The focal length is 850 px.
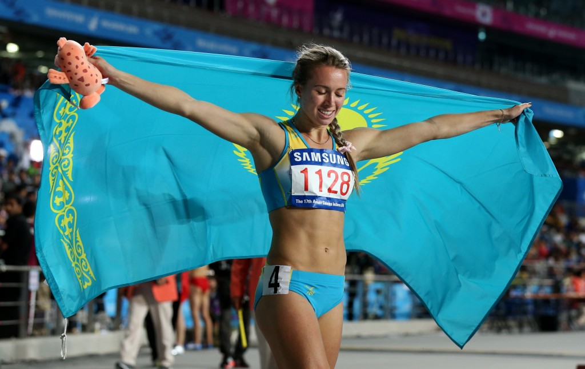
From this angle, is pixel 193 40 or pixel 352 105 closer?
pixel 352 105

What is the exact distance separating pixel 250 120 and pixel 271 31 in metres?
26.3

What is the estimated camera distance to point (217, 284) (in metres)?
11.1

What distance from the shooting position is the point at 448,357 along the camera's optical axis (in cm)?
1184

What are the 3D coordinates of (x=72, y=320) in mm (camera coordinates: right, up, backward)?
(-3092, -1913, -11867)

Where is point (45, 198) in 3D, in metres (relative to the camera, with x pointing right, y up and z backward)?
(-1.59, -0.09, -5.44)

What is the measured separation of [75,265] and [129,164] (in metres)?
0.77

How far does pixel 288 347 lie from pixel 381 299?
1394 centimetres

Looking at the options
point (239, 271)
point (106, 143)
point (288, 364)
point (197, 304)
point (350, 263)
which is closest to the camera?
point (288, 364)

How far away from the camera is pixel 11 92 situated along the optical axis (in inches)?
816

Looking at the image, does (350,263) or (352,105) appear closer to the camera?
(352,105)

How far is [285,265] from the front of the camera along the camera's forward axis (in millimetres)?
4137

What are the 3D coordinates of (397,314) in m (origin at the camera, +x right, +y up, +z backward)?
(2.27, -2.80, -18.19)

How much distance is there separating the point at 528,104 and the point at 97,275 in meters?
3.06

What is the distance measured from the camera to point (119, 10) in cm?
2536

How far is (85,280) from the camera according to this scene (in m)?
5.53

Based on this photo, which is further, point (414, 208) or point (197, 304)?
point (197, 304)

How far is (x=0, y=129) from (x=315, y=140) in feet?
55.4

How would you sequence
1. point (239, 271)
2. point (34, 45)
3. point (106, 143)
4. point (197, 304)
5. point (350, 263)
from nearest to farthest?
1. point (106, 143)
2. point (239, 271)
3. point (197, 304)
4. point (350, 263)
5. point (34, 45)

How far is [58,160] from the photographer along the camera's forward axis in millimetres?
5523

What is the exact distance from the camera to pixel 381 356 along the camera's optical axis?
39.2 feet

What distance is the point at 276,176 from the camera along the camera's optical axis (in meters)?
4.27

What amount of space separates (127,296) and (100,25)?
53.0 feet
